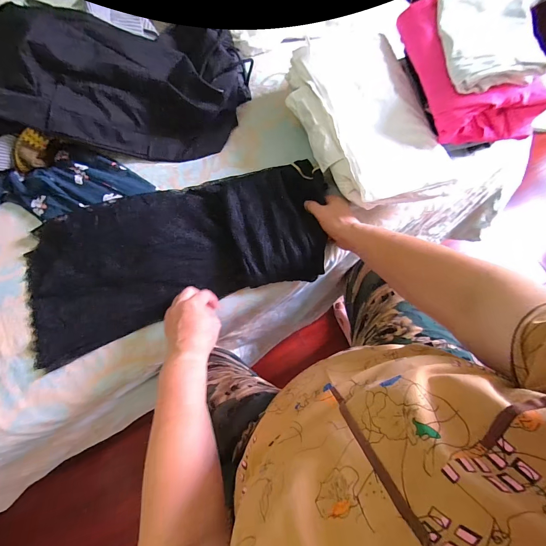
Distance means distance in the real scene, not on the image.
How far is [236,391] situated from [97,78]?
2.072 feet

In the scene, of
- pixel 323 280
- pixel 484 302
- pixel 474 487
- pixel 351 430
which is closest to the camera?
pixel 474 487

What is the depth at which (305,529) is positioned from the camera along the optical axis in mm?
204

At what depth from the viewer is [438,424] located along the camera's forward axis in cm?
20.5

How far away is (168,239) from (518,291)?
49.8 cm

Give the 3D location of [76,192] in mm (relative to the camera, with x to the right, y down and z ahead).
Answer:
(-377, -154, 571)

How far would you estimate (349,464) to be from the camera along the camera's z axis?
0.219 m

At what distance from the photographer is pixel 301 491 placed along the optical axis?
0.223 metres

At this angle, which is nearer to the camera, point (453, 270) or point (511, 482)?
point (511, 482)

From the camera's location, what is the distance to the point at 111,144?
591 mm

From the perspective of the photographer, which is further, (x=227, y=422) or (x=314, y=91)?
(x=314, y=91)

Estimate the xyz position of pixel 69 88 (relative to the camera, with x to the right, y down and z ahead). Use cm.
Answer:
(-37.3, -33.9, 54.6)

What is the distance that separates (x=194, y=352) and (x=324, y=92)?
19.24 inches

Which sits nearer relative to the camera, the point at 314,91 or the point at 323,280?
the point at 314,91

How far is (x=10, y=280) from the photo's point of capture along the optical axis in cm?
55.3

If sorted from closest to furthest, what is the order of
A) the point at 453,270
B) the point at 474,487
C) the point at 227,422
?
1. the point at 474,487
2. the point at 453,270
3. the point at 227,422

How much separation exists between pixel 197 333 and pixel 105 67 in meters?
0.534

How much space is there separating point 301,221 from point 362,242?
12.1 cm

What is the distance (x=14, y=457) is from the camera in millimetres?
541

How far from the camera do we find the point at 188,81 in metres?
0.580

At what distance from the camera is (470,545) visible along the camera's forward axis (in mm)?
162

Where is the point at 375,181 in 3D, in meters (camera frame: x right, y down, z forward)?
(0.171, -0.151, 0.495)

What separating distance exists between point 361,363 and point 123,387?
43.6 centimetres
